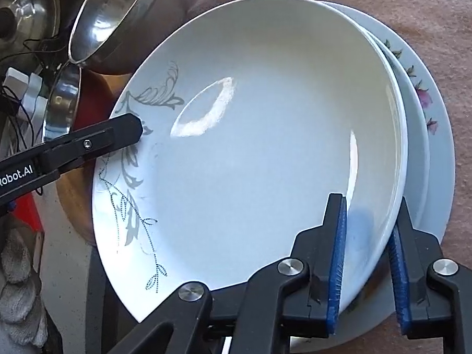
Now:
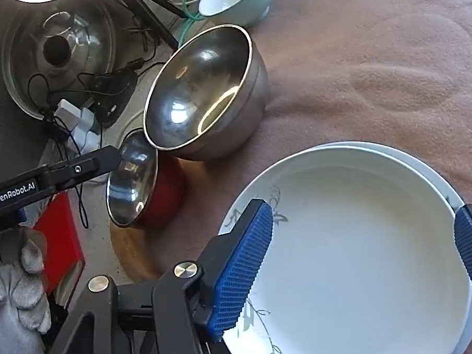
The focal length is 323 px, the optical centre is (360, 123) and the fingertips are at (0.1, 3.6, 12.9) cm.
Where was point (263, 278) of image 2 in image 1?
[154, 177]
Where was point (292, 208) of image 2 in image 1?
[192, 86]
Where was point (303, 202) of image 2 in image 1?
[205, 78]
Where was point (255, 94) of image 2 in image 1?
out of view
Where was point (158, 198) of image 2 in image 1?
[83, 122]
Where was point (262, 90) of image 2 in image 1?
out of view
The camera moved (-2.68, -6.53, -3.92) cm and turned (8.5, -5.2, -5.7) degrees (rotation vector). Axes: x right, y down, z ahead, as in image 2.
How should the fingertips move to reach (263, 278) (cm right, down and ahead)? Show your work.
In image 1: (154, 177)
Lens distortion: too large to triangulate
Depth ≈ 21.6 cm
Right of the camera ≈ -7.3 cm
Down from the camera ≈ 11.7 cm
From the fingertips = (right, down, depth) − fingertips = (-7.3, 11.7, 21.6) − (0.1, 3.6, 12.9) = (-7.4, 8.1, 8.7) cm
Between the fingers? no
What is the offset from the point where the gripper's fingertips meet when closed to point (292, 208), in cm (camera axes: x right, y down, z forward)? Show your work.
In image 1: (192, 86)
Lens distortion: large, but it has little effect on this depth
With the camera's turn undone = (192, 86) rotated by (-8.5, 5.2, 5.7) degrees = (231, 120)
Parallax in y = 120 − 208 = -88 px
Pixels from centre = 120 − 123 = -3 px
Depth = (focal length × move down − pixels from centre × move ahead) / parallax = (323 × (-6.53) − (-3) × (-3.92)) / (-88) = (-2109.19 − 11.76) / (-88) = -2120.95 / (-88) = 24.1 cm
Right of the camera ≈ -5.3 cm
Down from the camera ≈ 6.6 cm
From the fingertips = (right, down, depth) − fingertips = (-5.3, 6.6, 24.1) − (0.1, 3.6, 12.9) = (-5.4, 3.0, 11.2) cm
Between the fingers? no
